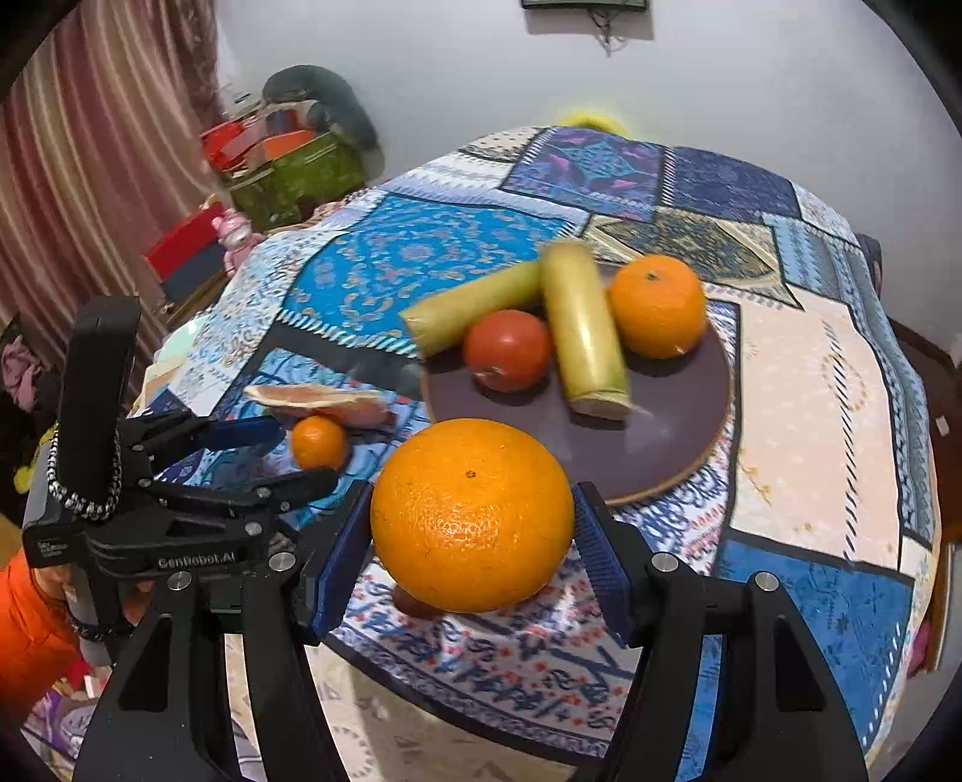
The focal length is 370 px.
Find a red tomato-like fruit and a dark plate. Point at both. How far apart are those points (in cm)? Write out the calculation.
Red tomato-like fruit: at (509, 346), depth ≈ 20.3 cm
Dark plate: at (636, 457), depth ≈ 18.4 cm
Difference across the image ≈ 9.1 cm
Depth difference = 20.3 - 18.4 = 1.9 cm
Distance = √(difference across the image² + depth difference²) = √(9.1² + 1.9²) = 9.3 cm
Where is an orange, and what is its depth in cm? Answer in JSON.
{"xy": [472, 509], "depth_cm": 9.3}
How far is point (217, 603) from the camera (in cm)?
6.0
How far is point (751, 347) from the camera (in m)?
0.220
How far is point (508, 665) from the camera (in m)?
0.134
